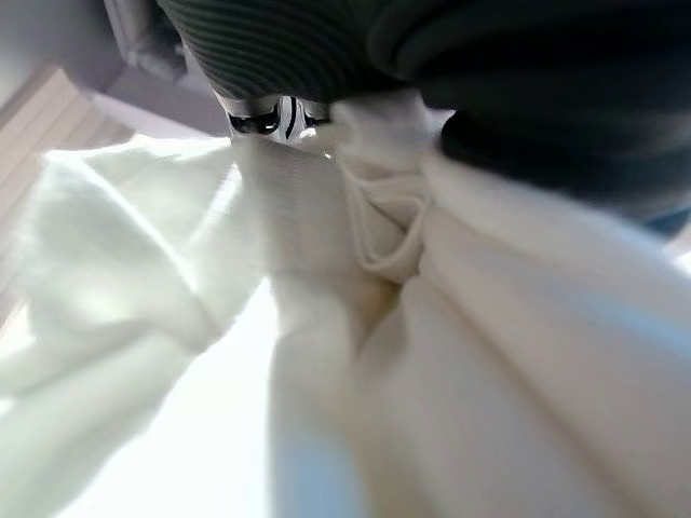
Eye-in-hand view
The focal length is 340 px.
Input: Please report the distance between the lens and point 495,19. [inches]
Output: 1.6 inches
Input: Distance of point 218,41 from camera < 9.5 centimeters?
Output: yes
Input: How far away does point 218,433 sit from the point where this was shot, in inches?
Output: 2.7 inches
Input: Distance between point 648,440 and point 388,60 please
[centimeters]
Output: 6.3 centimeters
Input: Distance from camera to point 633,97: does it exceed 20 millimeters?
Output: yes
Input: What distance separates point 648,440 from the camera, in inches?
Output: 1.6 inches
